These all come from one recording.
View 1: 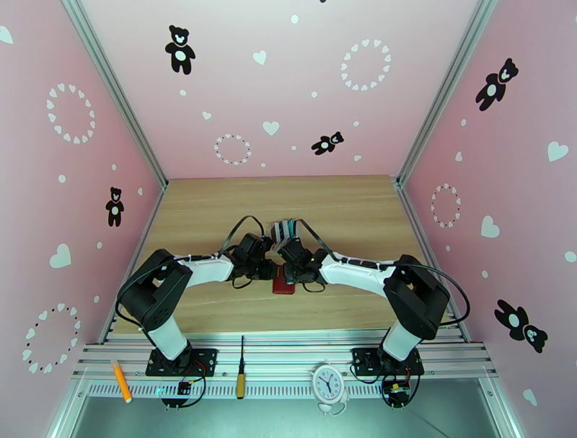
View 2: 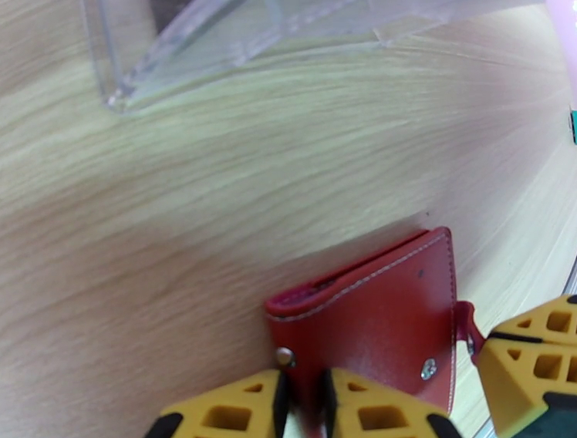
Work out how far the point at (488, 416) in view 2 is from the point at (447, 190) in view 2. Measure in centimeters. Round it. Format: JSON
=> {"estimate_cm": 23}
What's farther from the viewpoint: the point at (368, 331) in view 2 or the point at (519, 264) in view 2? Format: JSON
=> {"estimate": "point at (519, 264) in view 2"}
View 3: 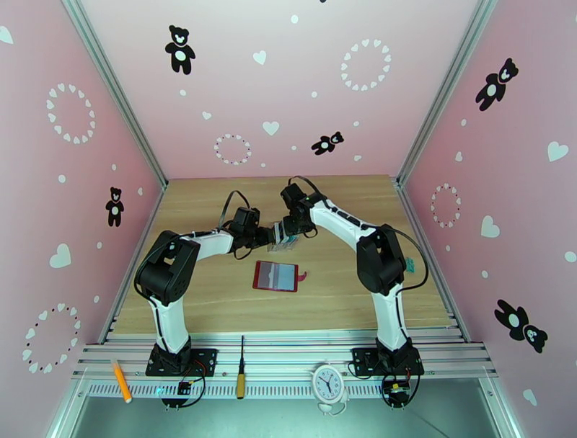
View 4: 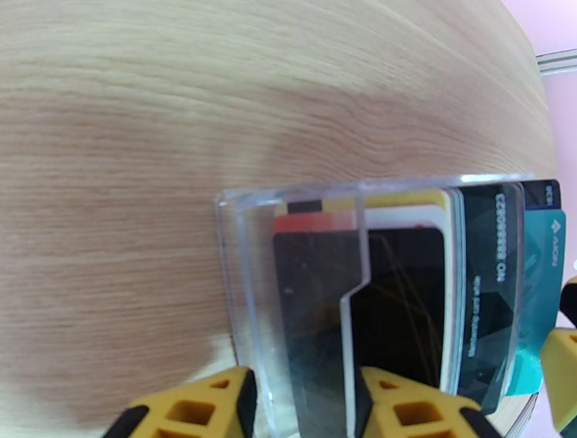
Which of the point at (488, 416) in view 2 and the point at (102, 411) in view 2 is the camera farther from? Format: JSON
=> {"estimate": "point at (488, 416) in view 2"}
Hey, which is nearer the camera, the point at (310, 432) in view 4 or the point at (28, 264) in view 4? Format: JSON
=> {"estimate": "point at (28, 264) in view 4"}
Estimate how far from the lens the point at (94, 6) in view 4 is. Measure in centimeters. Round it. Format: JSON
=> {"estimate_cm": 7}
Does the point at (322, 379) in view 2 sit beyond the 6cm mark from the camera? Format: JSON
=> {"estimate": true}
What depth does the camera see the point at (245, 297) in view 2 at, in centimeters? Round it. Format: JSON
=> {"estimate_cm": 8}
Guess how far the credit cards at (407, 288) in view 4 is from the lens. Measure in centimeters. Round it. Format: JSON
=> {"estimate_cm": 8}
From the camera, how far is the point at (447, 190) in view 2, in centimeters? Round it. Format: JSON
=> {"estimate_cm": 13}
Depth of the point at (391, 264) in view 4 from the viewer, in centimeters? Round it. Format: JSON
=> {"estimate_cm": 8}
